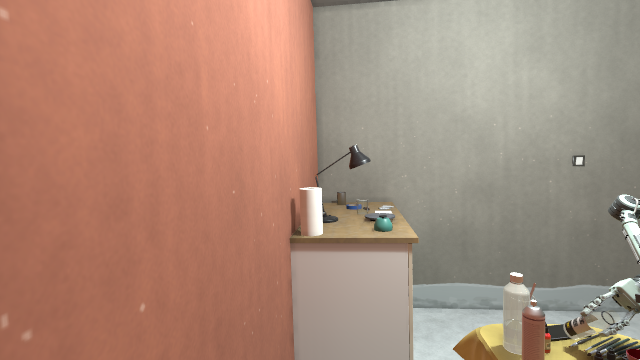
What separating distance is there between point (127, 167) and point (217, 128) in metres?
0.343

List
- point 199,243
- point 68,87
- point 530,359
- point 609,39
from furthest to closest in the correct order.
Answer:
point 609,39
point 530,359
point 199,243
point 68,87

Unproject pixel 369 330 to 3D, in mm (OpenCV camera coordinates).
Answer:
(239, 726, 1616)

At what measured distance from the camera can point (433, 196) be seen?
2721mm

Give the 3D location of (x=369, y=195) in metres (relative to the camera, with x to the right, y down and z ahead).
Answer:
(0.411, 0.129, 2.779)

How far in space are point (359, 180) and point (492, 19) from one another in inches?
63.19

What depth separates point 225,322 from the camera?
2.770 feet

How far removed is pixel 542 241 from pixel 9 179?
3.144 metres

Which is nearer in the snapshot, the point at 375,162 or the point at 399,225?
the point at 399,225

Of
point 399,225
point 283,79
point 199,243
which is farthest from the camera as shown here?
point 399,225

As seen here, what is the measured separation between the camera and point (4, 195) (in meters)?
0.326

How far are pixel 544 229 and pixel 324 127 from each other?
192.6 centimetres

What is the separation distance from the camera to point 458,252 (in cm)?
272.9

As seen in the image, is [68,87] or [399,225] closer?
[68,87]

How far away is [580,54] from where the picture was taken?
8.279 ft

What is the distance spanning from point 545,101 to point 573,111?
218mm

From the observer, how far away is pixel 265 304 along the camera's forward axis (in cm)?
119.8

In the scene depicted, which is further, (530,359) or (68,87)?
(530,359)

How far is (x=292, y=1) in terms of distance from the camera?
184.7 centimetres

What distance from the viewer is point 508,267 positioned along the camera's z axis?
8.834ft

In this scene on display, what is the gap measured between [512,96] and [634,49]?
902 millimetres

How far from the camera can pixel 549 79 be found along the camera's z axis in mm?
2560

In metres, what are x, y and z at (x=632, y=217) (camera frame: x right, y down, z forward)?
(1.095, 0.131, 1.173)
